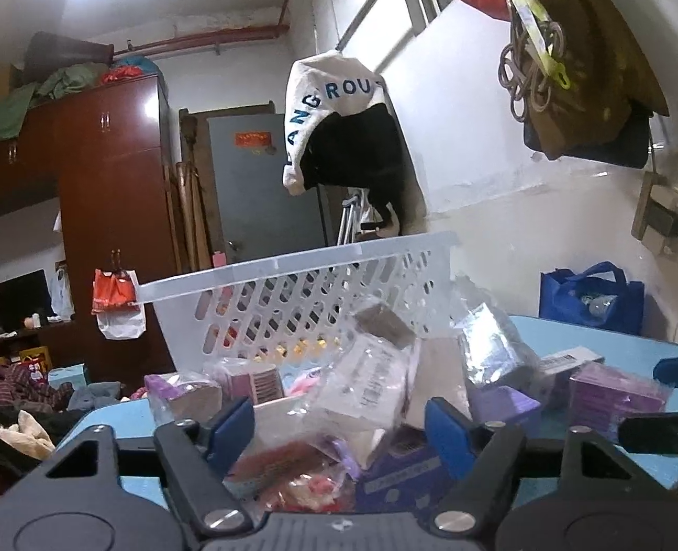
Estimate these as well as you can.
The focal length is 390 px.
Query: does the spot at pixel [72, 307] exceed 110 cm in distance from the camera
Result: Yes
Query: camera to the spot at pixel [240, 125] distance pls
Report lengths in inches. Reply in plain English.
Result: The z-distance from the camera to the spot at pixel [240, 125] is 109.8 in.
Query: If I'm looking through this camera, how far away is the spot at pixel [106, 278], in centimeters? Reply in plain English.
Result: The distance between the lens and the spot at pixel [106, 278] is 220.7 cm.
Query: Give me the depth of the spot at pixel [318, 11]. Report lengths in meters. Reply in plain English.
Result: From where the picture was taken, the spot at pixel [318, 11] is about 2.168 m away.
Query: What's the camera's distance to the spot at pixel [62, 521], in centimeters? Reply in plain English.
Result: The spot at pixel [62, 521] is at a depth of 4.6 cm.
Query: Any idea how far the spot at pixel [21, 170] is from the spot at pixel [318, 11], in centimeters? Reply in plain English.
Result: The vector from the spot at pixel [21, 170] to the spot at pixel [318, 11] has a length of 232.0 cm.
